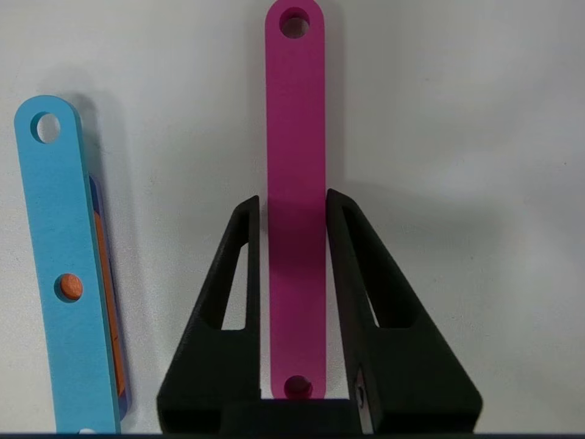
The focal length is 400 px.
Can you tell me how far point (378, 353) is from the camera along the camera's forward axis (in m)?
0.075

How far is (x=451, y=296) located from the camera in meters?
0.131

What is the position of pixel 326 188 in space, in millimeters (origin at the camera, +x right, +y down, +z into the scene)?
(11, -10, 129)

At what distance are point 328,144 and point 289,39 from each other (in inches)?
1.31

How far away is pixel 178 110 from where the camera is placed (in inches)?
5.03

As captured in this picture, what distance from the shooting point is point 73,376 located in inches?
4.68

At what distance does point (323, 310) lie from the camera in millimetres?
122

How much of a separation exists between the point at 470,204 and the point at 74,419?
0.143 metres

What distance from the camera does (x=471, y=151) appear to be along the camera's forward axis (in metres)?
0.129

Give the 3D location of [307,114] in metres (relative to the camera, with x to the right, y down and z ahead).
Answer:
(0.004, -0.031, 0.118)

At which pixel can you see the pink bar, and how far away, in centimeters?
(296, 153), 11.9 centimeters

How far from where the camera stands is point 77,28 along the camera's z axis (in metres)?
0.126

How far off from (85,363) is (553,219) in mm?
154

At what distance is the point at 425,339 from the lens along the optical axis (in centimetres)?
7.8
